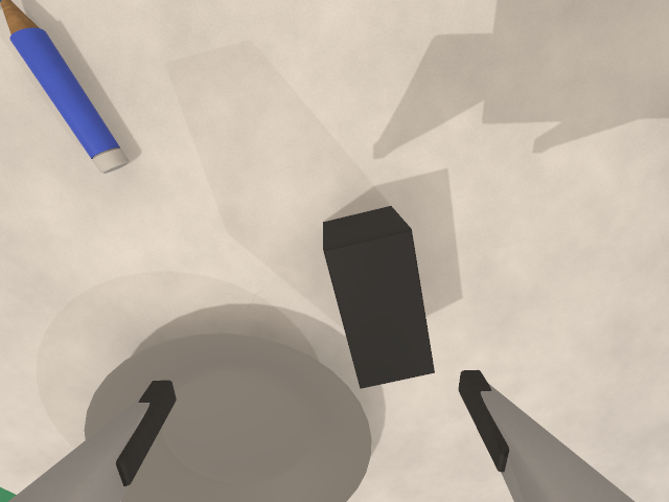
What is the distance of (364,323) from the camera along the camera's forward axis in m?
0.180

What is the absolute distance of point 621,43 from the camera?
0.184 m

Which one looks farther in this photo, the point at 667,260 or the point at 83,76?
the point at 667,260

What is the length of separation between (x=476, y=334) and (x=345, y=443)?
132 millimetres

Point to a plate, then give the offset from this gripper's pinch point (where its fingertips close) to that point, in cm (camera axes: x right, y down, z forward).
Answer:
(240, 423), offset (-6.9, 9.7, 16.7)

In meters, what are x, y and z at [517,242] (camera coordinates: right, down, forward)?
(0.123, -0.006, 0.223)

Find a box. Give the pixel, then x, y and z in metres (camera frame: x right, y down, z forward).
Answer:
(378, 295), at (0.023, 0.023, 0.174)

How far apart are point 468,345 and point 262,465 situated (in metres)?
0.198

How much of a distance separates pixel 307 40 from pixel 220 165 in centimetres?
8.5

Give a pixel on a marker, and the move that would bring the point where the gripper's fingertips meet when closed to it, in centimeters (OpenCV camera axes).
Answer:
[63,89], offset (-13.3, -12.1, 7.2)

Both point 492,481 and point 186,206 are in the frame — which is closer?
point 186,206

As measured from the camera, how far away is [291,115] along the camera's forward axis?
191 millimetres

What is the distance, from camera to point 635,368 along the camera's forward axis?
0.265 m

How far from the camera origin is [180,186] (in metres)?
0.203

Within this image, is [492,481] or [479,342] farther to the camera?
[492,481]

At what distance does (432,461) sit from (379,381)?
159 millimetres

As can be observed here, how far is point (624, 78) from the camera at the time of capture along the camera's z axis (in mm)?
191

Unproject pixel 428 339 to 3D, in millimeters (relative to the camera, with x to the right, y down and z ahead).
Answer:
(52, 49, 185)

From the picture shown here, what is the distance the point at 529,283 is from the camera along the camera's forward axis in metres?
0.235

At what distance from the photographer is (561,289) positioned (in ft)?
0.778
